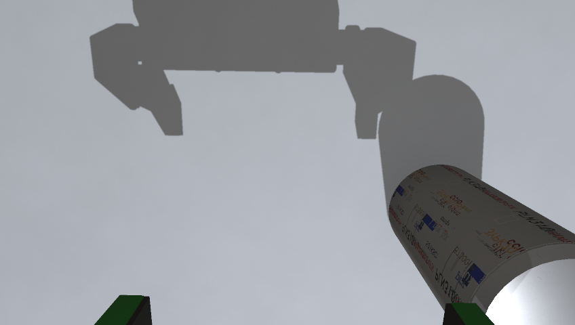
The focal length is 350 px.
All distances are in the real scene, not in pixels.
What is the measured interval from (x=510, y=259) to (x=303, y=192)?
140 millimetres

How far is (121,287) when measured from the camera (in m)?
0.27

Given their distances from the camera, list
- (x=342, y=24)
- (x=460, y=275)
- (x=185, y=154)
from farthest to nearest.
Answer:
(x=185, y=154) → (x=342, y=24) → (x=460, y=275)

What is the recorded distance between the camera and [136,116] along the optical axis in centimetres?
23.8

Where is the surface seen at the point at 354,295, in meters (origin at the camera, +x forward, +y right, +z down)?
(0.272, 0.051, 0.102)

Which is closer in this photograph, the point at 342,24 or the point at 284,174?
the point at 342,24

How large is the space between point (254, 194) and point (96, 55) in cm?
13.8

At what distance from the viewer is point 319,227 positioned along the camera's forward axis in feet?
0.84

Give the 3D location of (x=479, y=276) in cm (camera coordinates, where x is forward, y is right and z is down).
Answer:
(13.8, 7.5, 4.5)

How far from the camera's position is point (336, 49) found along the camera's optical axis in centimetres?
22.6

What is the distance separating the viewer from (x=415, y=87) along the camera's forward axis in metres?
0.23

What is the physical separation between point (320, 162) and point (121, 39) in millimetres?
153

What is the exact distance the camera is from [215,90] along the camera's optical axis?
0.23 m

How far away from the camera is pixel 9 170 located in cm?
24.9

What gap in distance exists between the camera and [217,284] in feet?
0.89

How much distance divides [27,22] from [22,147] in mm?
83

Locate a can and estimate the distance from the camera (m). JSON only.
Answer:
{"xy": [485, 248], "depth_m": 0.145}
